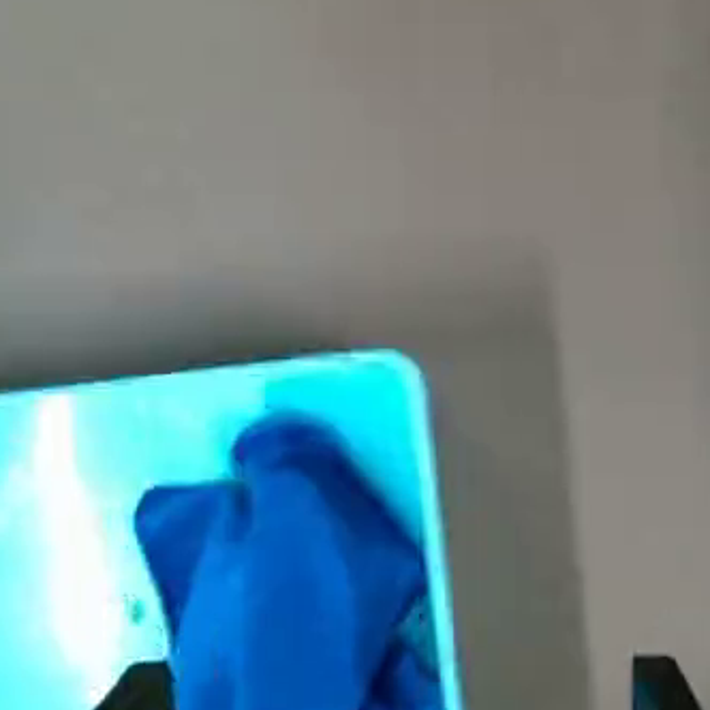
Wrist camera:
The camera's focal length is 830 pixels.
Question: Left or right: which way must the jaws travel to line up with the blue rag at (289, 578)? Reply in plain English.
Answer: The blue rag at (289, 578) lies to the gripper's left.

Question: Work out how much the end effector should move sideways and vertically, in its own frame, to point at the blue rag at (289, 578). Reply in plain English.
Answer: To center the blue rag at (289, 578) on the tool axis, the gripper moves 63 millimetres left and 54 millimetres down.

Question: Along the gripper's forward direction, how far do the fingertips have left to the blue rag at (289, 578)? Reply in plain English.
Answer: For the fingertips to be even with the blue rag at (289, 578), the arm must advance 194 millimetres.

